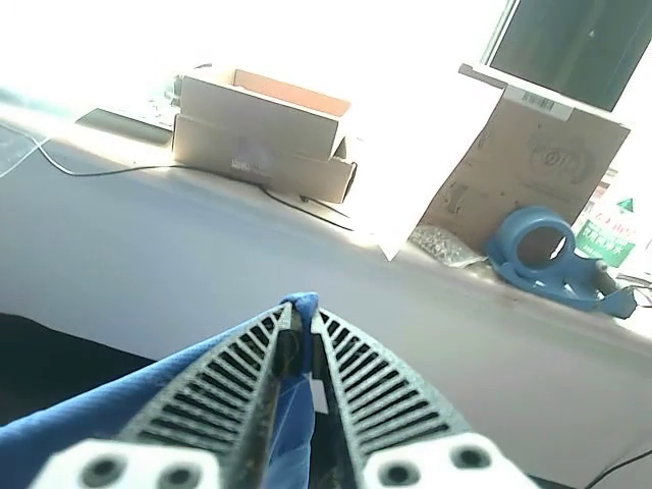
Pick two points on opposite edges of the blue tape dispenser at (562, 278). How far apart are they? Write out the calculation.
Real size ≈ 15.2 cm
Edge pixels: (503, 220), (597, 311)
Size in pixels = √((597 - 503)² + (311 - 220)²) = 131 px
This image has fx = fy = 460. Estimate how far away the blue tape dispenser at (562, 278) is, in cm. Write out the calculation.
Depth = focal length · real size / size in pixels = 460 · 15.2 / 131 = 53.4 cm
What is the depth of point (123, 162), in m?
0.500
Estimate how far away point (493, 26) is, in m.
0.689
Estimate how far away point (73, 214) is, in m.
0.539
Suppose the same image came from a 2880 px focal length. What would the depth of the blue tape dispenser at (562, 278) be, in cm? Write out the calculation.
Depth = focal length · real size / size in pixels = 2880 · 15.2 / 131 = 334.2 cm
